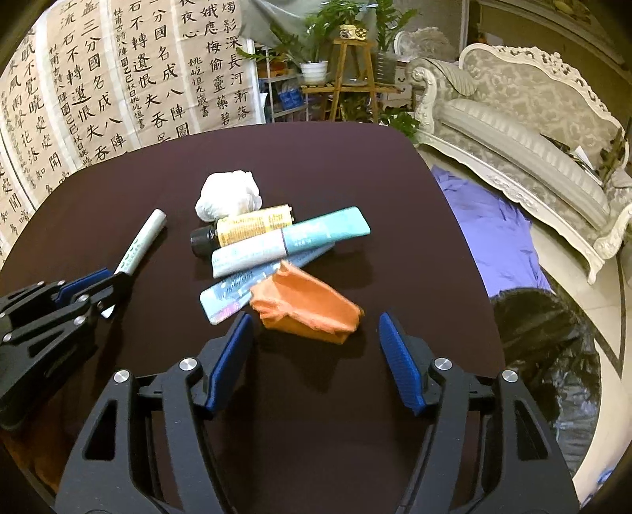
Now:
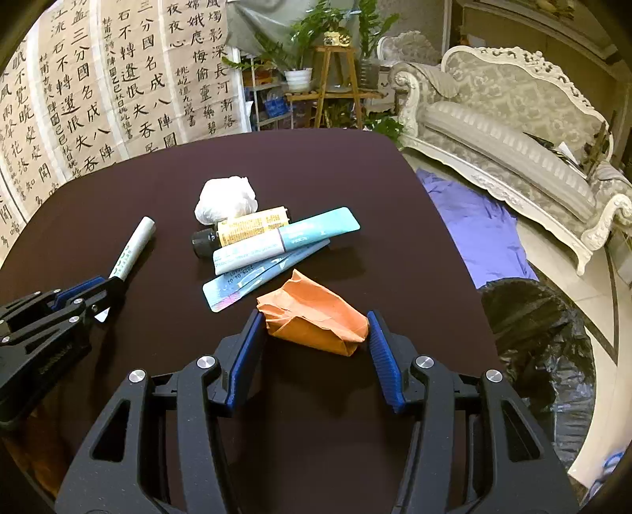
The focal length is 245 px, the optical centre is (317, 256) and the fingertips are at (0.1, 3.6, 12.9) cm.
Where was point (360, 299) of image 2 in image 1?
[367, 303]
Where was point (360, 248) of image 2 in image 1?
[370, 251]
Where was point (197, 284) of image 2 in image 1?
[195, 285]
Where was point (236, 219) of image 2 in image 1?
[237, 217]
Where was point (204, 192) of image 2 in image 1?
[205, 187]
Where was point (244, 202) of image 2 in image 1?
[247, 198]
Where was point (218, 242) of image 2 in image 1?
[217, 241]
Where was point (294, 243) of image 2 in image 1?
[297, 246]
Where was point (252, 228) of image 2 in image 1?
[253, 227]
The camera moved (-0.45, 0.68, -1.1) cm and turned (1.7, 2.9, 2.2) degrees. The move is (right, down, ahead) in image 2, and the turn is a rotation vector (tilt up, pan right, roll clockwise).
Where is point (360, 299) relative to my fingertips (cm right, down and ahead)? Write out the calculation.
Same point in image 1: (367, 303)
Lens distortion: small
Without the rotation = (367, 303) rotated by (-1.7, -2.9, -2.2) degrees = (356, 308)
Disparity in y = 308 − 299 = 9 px, too small to triangulate
Depth by eye ≈ 14.5 cm
Right of the camera = (x − centre x) × depth ÷ focal length = (360 − 317) × 14.5 ÷ 245 = 2.5 cm
Down from the camera = (y − centre y) × depth ÷ focal length = (299 − 256) × 14.5 ÷ 245 = 2.5 cm
Offset = (right, down, depth) − fingertips = (2.5, 2.5, 14.5) − (0.1, 3.6, 12.9) = (2.4, -1.1, 1.6) cm
Between the fingers? no
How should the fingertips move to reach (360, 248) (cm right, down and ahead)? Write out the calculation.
Same point in image 1: (370, 251)
Lens distortion: small
Without the rotation = (370, 251) rotated by (-1.7, -2.9, -2.2) degrees = (357, 257)
Disparity in y = 257 − 248 = 9 px, too small to triangulate
Depth by eye ≈ 17.3 cm
Right of the camera = (x − centre x) × depth ÷ focal length = (360 − 317) × 17.3 ÷ 245 = 3.0 cm
Down from the camera = (y − centre y) × depth ÷ focal length = (248 − 256) × 17.3 ÷ 245 = -0.6 cm
Offset = (right, down, depth) − fingertips = (3.0, -0.6, 17.3) − (0.1, 3.6, 12.9) = (2.9, -4.2, 4.4) cm
Between the fingers? no
